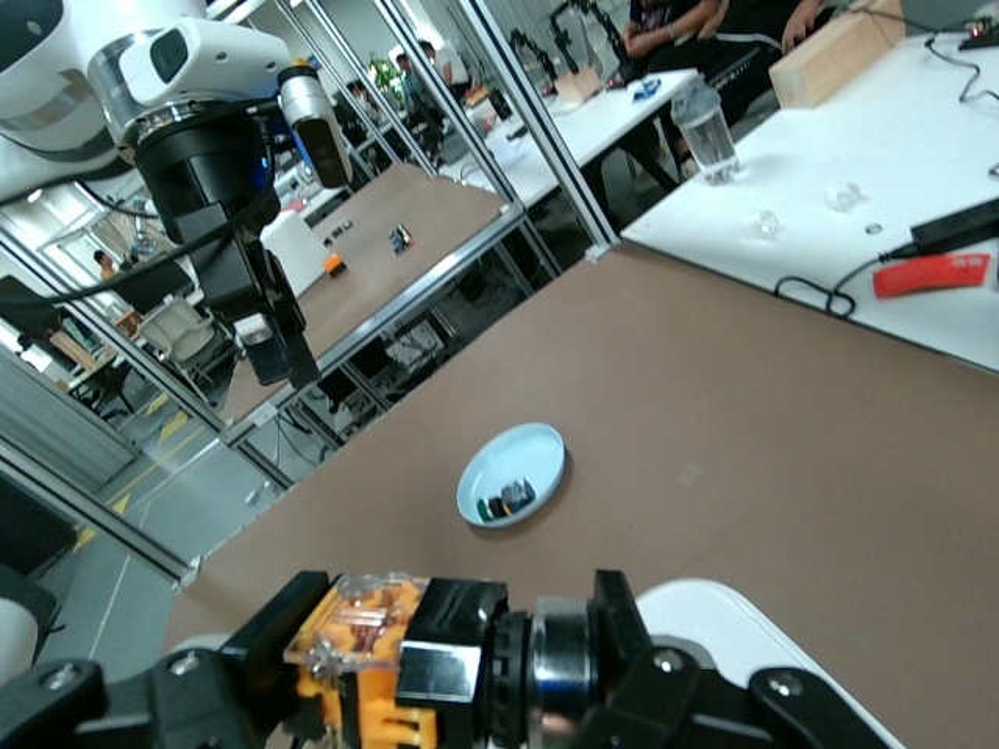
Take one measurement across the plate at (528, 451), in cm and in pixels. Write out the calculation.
Physical span ≈ 18.2 cm
Edge pixels: (468, 521), (556, 432)
Apparent span = √((556 - 468)² + (521 - 432)²) = 125 px
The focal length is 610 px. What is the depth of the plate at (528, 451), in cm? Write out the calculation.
Distance = focal length × physical span / apparent span = 610 × 18.2 / 125 = 88.8 cm
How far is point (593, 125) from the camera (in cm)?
212.1
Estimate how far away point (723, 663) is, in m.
0.438
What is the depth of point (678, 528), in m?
0.677
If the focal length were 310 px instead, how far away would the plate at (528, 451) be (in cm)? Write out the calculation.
Distance = focal length × physical span / apparent span = 310 × 18.2 / 125 = 45.1 cm
